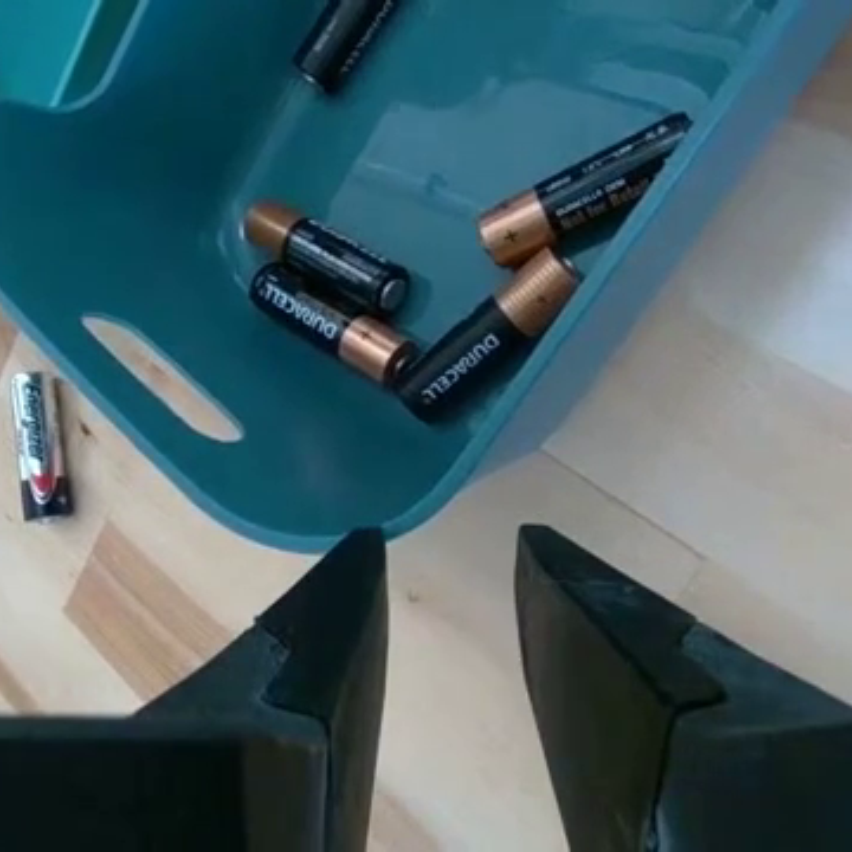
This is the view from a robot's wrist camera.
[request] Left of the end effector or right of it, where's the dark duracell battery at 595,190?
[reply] Right.
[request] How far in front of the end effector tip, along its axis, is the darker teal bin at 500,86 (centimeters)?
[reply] 10.9cm.
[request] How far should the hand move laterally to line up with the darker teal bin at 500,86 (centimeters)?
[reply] Right by 2.2cm.
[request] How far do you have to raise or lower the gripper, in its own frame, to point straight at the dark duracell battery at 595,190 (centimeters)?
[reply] Up by 4.6cm.
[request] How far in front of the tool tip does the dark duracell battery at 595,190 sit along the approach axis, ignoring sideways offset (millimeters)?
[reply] 79mm.
